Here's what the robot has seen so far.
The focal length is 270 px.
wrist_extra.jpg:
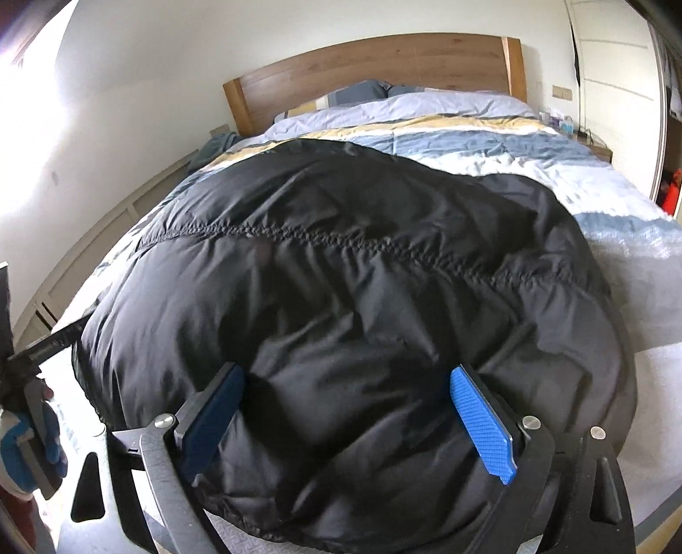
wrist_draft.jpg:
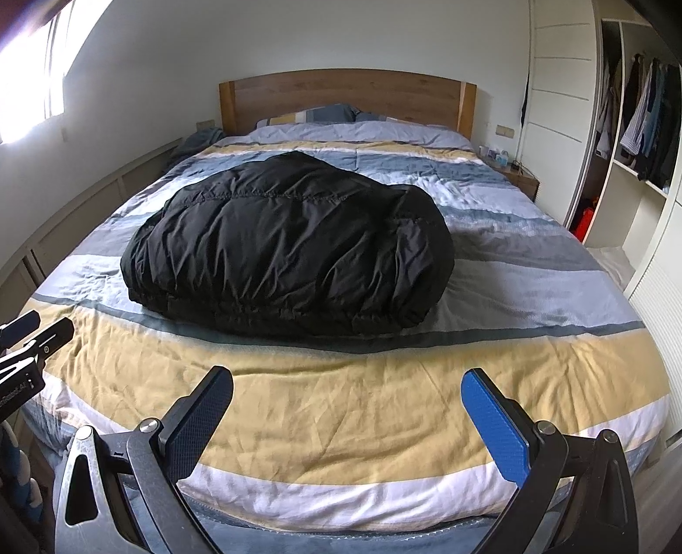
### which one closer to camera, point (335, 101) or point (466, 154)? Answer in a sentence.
Point (466, 154) is in front.

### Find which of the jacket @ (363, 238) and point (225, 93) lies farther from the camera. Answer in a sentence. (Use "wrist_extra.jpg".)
Point (225, 93) is farther.

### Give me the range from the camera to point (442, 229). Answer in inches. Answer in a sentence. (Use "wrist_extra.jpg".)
That's 6.0 in.

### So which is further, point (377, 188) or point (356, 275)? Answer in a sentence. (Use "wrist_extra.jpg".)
Point (377, 188) is farther.

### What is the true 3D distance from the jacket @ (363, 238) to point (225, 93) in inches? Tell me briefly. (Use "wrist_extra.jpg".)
Somewhere around 75.3 in.

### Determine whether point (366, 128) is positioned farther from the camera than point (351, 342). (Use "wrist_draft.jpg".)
yes

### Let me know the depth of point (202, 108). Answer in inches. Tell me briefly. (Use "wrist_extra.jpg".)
Approximately 59.6 in.

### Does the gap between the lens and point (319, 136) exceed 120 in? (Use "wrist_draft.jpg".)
no

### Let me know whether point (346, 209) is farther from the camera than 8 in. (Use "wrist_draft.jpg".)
yes

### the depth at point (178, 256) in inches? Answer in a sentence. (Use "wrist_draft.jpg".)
Point (178, 256) sits about 11.2 in away.

